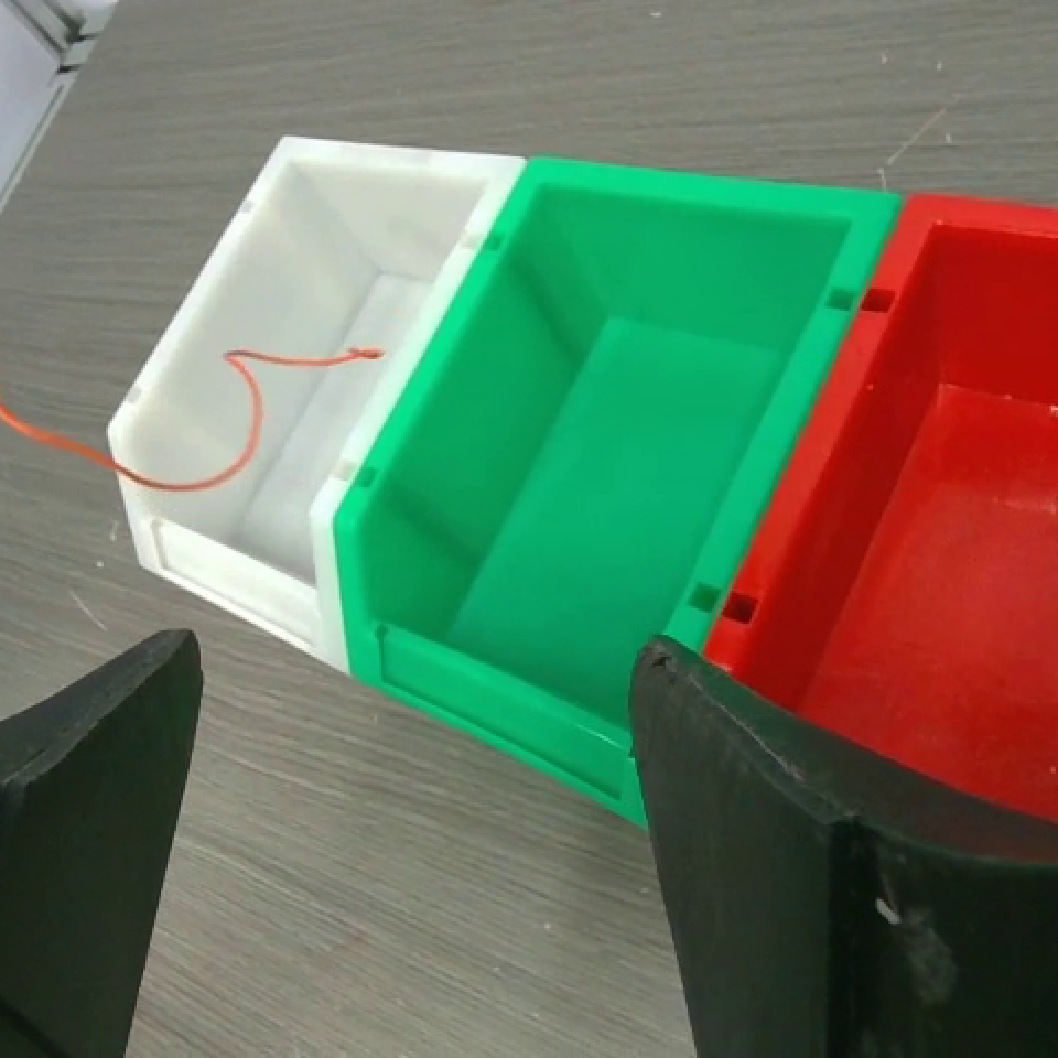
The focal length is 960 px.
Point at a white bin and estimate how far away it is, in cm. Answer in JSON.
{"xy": [331, 274], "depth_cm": 41.7}
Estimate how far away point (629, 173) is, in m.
0.297
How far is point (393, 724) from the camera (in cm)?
35.0
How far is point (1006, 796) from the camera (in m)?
0.255
